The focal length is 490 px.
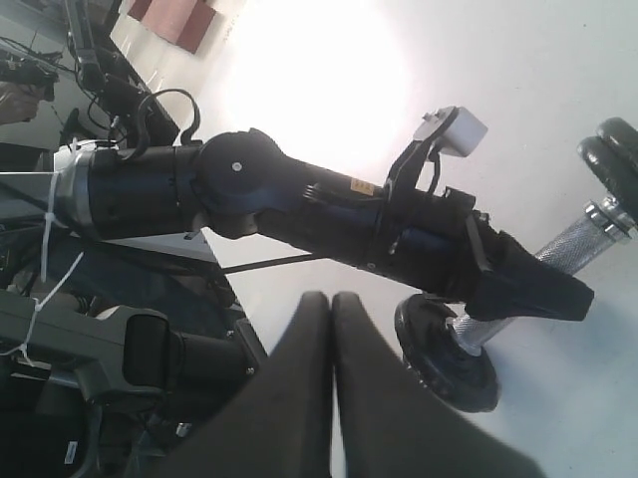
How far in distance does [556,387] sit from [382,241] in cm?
16.1

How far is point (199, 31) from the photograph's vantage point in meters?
1.30

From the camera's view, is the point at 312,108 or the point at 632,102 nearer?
the point at 632,102

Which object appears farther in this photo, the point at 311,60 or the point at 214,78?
the point at 214,78

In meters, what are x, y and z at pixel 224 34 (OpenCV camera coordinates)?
(-0.216, -0.423, 1.152)

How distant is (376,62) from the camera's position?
63.7cm

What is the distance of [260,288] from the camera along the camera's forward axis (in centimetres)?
64.0

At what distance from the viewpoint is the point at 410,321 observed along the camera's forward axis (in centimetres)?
34.7

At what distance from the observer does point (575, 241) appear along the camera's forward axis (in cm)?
28.1

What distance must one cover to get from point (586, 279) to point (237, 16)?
96.1 centimetres

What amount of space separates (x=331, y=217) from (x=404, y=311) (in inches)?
3.96

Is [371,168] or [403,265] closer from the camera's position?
[403,265]

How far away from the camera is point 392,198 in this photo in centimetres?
29.8

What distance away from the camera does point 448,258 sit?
302 millimetres

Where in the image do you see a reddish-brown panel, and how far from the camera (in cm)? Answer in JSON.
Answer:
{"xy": [180, 18], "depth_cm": 133.9}

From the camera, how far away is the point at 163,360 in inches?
21.13

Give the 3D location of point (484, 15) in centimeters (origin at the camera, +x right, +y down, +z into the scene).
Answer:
(17.7, -21.2, 52.3)

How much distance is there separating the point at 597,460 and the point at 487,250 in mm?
150
